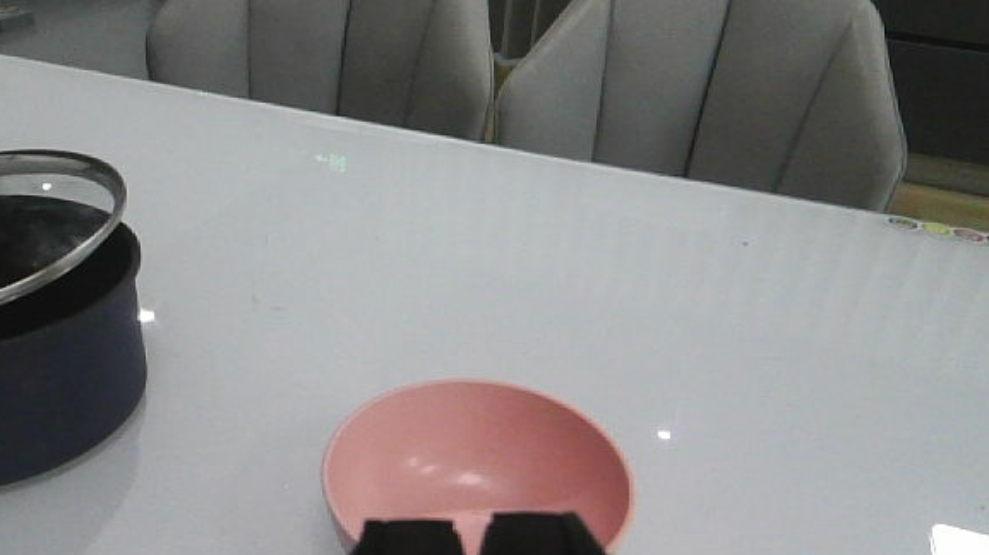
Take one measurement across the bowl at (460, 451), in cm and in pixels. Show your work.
Physical size: about 13.4 cm
Edge pixels: (323, 477), (629, 477)
Size in the image = 629 - 323 = 306 px
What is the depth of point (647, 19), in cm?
106.7
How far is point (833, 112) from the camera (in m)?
0.979
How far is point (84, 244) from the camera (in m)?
0.421
